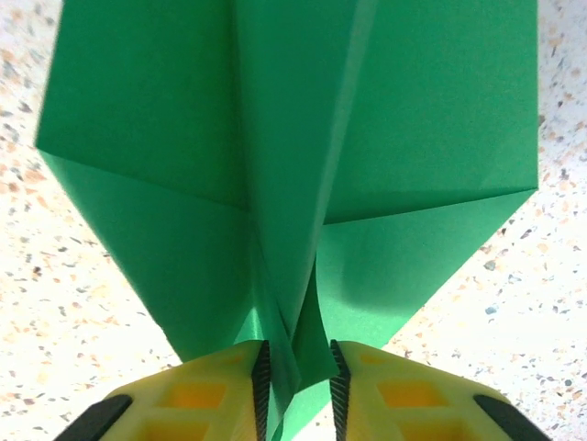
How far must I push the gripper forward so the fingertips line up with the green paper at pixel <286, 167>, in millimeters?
Looks like 9 millimeters.
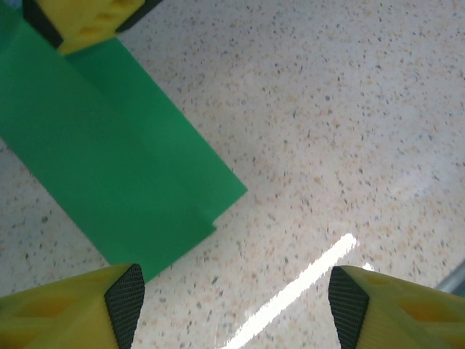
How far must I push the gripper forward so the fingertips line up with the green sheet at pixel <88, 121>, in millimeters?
Looks like 47 millimeters.
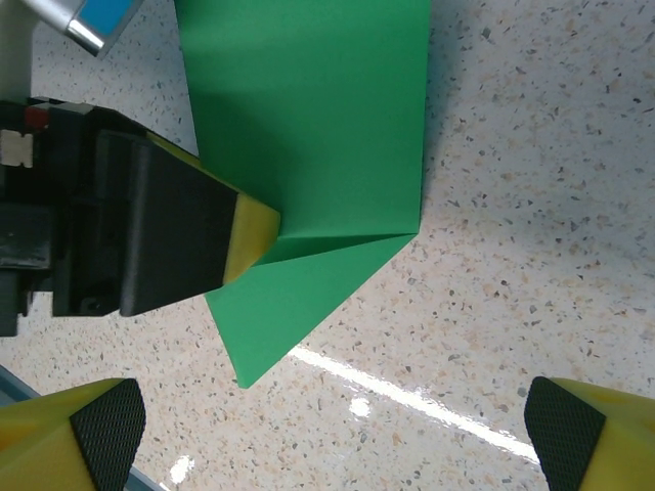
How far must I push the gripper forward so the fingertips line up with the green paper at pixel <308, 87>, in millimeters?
Looks like 108 millimeters.
